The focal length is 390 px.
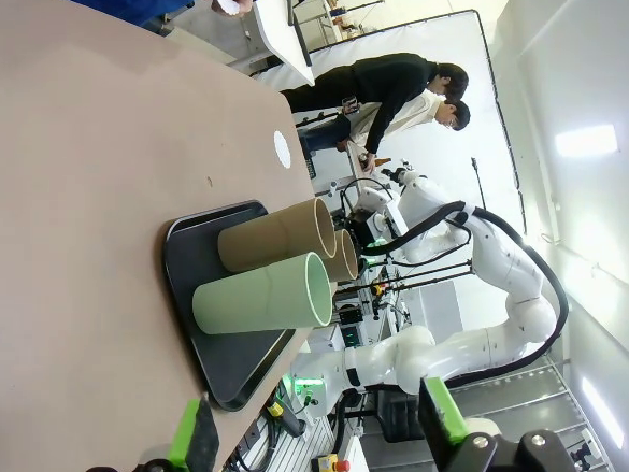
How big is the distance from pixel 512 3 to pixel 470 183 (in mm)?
2299

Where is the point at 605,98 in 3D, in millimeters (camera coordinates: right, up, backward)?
(2359, 1152, -2411)

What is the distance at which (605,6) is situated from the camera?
197.8 cm

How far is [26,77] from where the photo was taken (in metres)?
0.265

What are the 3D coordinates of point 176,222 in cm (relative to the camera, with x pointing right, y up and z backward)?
(-16.3, 1.7, -44.3)

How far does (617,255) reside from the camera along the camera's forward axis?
8.865 ft

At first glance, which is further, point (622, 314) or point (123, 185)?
point (622, 314)

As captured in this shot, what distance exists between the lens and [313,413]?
37.01 inches

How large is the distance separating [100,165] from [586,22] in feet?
11.665

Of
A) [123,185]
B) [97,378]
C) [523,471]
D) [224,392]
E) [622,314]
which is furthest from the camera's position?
[622,314]

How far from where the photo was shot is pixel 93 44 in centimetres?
36.1

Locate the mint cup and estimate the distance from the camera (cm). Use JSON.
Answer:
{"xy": [266, 304], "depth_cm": 41.0}

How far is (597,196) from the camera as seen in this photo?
289.9 cm

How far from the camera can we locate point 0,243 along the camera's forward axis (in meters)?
0.225

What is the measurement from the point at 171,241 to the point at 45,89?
22.7cm

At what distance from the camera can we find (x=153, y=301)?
39.4 centimetres

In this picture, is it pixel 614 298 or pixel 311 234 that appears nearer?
pixel 311 234

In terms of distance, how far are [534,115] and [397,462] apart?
383.5 cm
